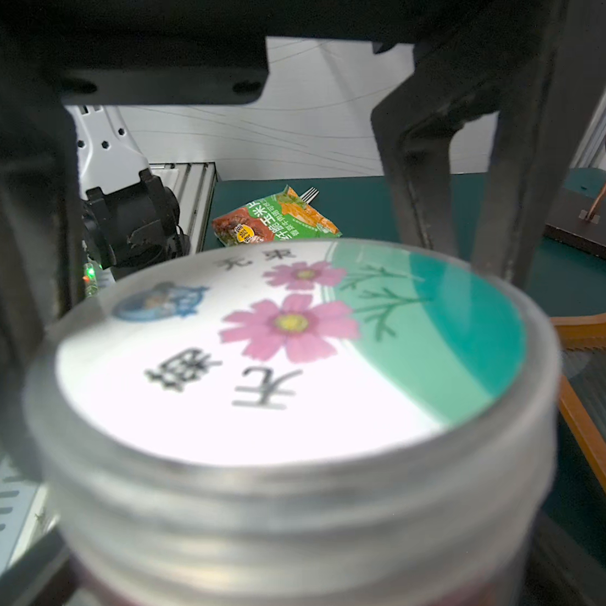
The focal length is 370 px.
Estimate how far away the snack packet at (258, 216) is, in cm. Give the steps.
True span ~ 16.0 cm
Edges: (213, 220), (318, 211)
Span in the image = sqrt((318 - 213)**2 + (220 - 211)**2) = 105 px
Depth = focal length * true span / span in the image = 370 * 16.0 / 105 = 56.4 cm
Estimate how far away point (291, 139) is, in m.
0.653
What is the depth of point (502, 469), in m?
0.048
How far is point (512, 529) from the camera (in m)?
0.054
